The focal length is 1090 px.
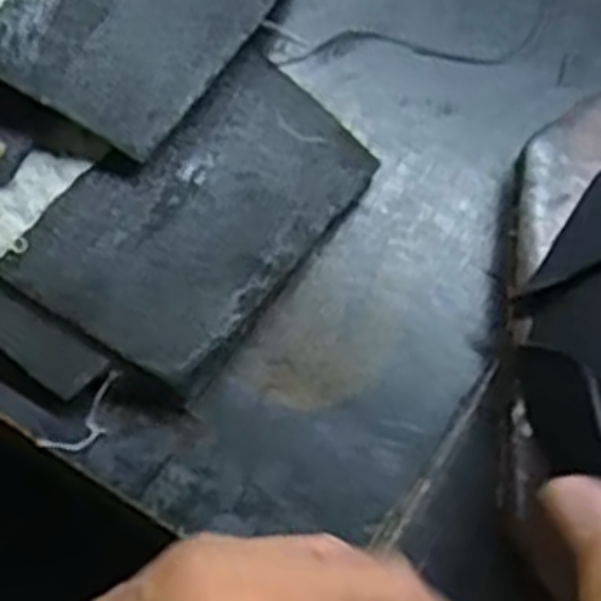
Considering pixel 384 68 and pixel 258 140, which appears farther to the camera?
pixel 384 68

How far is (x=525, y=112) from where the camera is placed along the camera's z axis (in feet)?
1.227

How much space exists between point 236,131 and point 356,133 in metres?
0.048

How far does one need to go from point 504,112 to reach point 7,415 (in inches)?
7.55

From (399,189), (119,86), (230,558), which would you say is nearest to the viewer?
(230,558)

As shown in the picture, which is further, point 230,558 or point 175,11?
point 175,11

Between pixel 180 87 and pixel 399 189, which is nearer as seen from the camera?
pixel 180 87

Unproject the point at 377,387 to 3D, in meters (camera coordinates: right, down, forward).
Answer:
(0.024, 0.027, 0.342)

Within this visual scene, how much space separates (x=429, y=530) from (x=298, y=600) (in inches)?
3.41

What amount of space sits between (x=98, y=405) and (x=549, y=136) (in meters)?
0.163

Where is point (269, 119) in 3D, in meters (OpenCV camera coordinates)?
(-0.010, -0.057, 0.343)

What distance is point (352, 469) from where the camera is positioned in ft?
1.095

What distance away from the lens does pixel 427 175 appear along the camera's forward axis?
14.40 inches

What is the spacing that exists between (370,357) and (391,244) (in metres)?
0.039

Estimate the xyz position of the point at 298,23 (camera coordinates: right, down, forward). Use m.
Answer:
(-0.001, -0.095, 0.376)

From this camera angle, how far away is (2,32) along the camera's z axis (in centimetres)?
30.7

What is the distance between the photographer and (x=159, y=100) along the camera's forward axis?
321mm

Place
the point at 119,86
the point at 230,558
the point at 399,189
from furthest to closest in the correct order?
1. the point at 399,189
2. the point at 119,86
3. the point at 230,558

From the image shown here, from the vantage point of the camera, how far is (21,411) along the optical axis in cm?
33.2

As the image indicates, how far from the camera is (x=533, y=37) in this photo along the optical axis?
0.383 meters

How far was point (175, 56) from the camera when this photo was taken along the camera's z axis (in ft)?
1.062

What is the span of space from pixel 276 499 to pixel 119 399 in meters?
0.057

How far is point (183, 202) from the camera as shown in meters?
0.328
